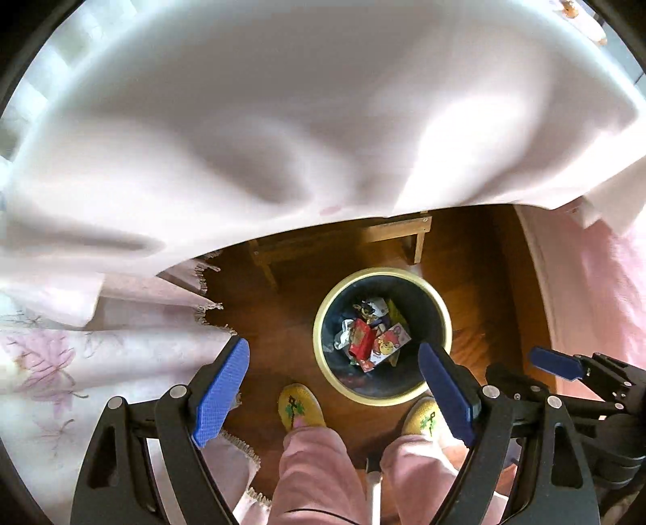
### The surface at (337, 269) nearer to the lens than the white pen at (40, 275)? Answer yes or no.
I don't see a white pen.

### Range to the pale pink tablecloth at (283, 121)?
About 5.6 cm from the camera.

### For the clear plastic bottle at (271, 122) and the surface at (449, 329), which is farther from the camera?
I can't see the clear plastic bottle here.

